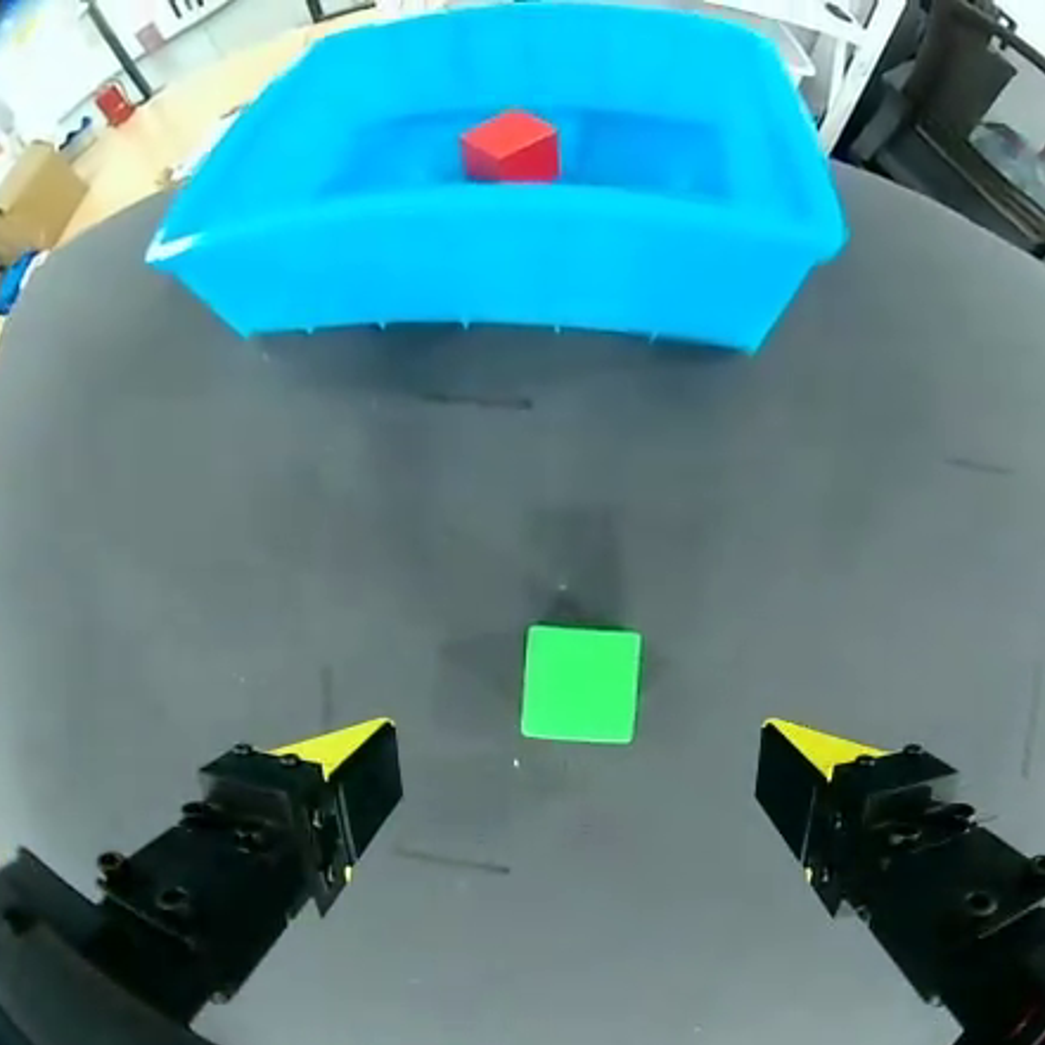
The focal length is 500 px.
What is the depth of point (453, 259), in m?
0.13
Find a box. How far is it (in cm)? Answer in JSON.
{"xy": [494, 235], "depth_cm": 11.5}
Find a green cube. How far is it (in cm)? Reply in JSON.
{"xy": [579, 686], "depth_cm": 12.2}
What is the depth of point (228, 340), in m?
0.16
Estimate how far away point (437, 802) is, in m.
0.14
